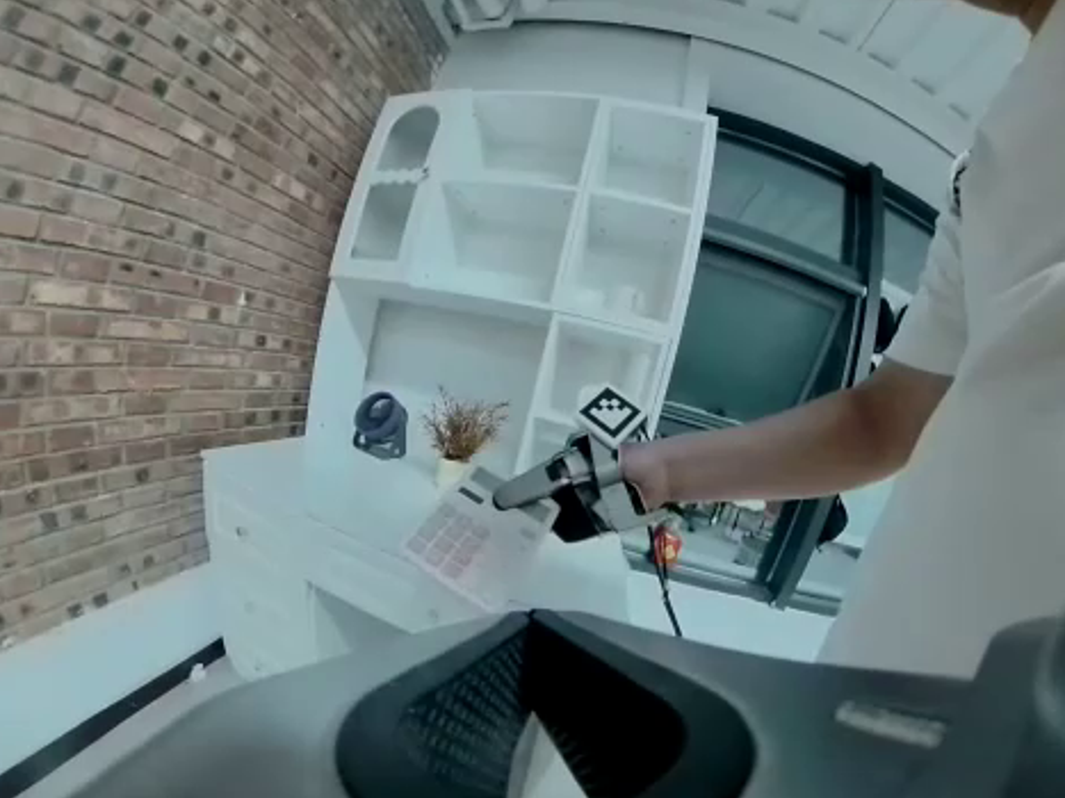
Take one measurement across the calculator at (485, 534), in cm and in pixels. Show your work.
Real span: about 12.5 cm
Endpoints: (436, 502), (531, 565)
Span in the image = sqrt((531 - 436)^2 + (565 - 502)^2) = 114 px
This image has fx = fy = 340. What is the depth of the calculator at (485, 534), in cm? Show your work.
Depth = focal length * real span / span in the image = 340 * 12.5 / 114 = 37.3 cm
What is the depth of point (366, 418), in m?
1.01
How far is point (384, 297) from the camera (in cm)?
113.3
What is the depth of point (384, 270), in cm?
88.0
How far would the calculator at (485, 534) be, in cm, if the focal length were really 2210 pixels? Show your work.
Depth = focal length * real span / span in the image = 2210 * 12.5 / 114 = 242.3 cm
